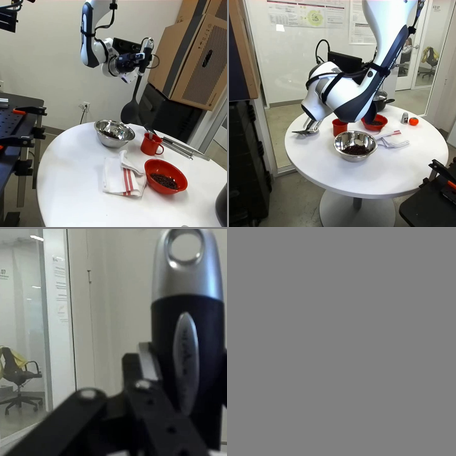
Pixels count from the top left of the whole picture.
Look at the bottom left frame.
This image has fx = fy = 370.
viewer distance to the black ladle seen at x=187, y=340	14.7 centimetres
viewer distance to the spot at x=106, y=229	202.7 centimetres
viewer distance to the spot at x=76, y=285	190.9 centimetres
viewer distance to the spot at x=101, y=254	204.9 centimetres
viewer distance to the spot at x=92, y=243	205.9 centimetres
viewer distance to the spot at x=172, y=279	15.1 centimetres
